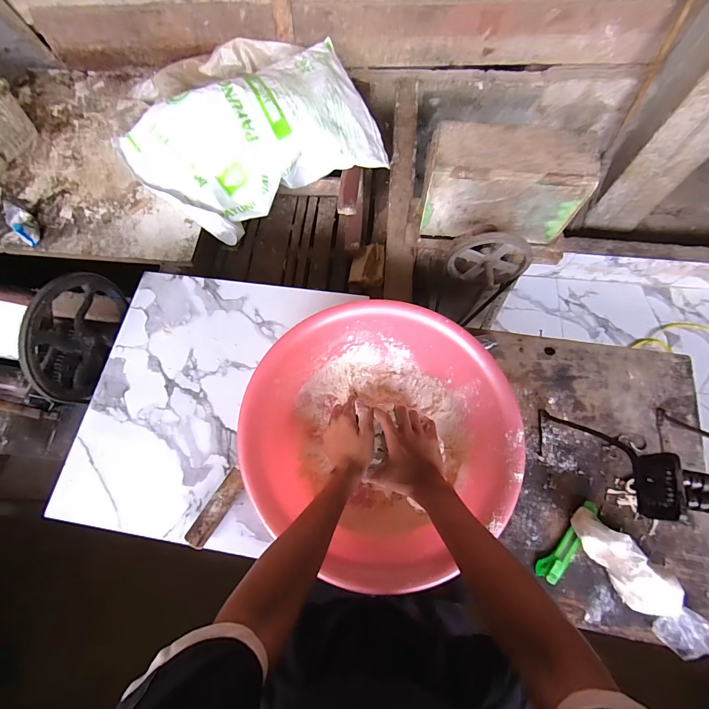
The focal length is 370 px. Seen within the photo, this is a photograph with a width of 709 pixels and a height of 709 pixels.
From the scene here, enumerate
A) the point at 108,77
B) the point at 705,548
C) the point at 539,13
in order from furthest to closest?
the point at 108,77 → the point at 539,13 → the point at 705,548

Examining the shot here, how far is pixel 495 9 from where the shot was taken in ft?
3.913

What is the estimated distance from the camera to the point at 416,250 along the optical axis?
1.035m

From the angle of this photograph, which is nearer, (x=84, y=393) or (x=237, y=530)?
(x=237, y=530)

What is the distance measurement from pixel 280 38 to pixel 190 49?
32.3 cm

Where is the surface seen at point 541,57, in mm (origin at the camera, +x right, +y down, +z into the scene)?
(651, -1034, 1298)

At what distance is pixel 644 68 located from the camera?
1291mm

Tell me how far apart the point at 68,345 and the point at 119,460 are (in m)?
0.263

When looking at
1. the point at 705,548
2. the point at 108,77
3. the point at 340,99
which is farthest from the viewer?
the point at 108,77

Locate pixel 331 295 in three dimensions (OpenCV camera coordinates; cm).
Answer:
(-4.9, -12.5, 79.0)

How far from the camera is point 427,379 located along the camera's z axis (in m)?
0.691

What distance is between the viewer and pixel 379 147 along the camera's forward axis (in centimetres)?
111.2

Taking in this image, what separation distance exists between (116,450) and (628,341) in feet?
6.183

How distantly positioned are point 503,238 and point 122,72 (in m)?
1.502

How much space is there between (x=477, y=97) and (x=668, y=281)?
1.130 meters

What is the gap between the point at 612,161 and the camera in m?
1.493

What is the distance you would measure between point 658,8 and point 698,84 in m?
0.275

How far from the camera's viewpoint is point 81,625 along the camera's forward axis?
1211 millimetres

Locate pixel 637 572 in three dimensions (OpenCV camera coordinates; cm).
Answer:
(39.4, 30.4, 52.0)

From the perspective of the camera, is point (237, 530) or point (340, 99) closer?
point (237, 530)

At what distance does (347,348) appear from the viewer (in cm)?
67.3

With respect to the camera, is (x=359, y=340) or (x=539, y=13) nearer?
(x=359, y=340)

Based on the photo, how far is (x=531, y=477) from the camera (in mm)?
634
